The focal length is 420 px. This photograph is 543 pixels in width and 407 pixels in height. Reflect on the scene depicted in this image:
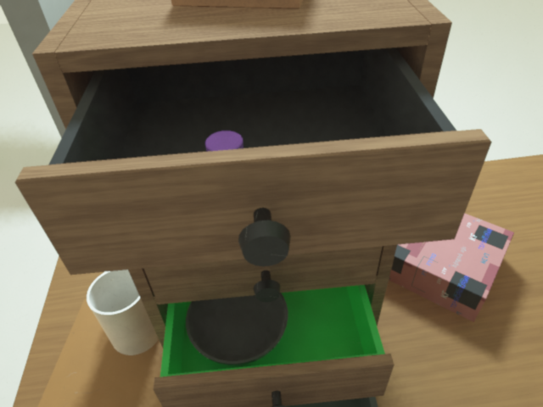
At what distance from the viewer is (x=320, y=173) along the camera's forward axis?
0.719 feet

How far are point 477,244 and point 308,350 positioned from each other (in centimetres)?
35.7

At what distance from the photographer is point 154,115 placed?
0.39 metres

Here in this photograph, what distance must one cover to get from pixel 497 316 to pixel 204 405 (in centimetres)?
47.9

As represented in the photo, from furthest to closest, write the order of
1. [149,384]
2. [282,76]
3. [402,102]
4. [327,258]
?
1. [149,384]
2. [327,258]
3. [282,76]
4. [402,102]

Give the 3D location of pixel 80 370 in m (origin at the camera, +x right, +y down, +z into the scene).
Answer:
(-0.284, 0.249, 0.622)

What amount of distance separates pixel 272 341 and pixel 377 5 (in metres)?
0.38

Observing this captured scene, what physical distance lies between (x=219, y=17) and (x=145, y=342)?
0.49 m

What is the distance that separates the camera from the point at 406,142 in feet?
0.71

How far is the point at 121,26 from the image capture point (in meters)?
0.31

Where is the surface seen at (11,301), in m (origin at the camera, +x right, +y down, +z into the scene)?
(-1.145, 0.432, 1.844)

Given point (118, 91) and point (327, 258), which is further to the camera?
point (327, 258)

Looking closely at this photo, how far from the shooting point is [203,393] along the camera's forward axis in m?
0.43

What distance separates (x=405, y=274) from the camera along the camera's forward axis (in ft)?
2.25

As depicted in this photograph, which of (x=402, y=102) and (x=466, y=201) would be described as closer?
(x=466, y=201)

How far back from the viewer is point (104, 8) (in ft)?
1.11

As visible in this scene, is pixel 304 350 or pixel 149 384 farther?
pixel 149 384

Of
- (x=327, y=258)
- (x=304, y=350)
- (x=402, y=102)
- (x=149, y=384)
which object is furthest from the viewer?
(x=149, y=384)

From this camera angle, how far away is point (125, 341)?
0.61 m

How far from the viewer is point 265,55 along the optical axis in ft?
0.96

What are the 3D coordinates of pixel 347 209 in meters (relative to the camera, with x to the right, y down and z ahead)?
(0.043, 0.004, 0.239)

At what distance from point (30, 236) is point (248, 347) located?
2010mm

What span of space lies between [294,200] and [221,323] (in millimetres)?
355
